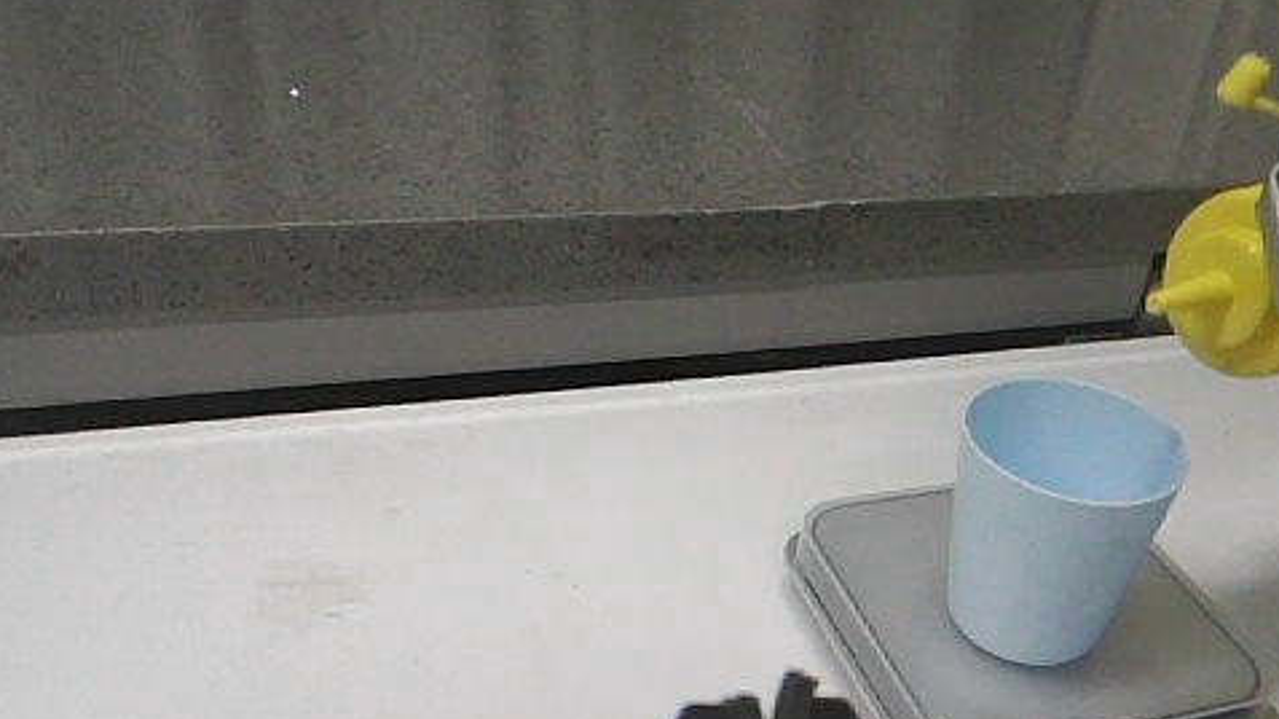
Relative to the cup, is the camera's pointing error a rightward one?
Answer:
no
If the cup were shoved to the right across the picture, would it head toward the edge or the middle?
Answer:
the edge
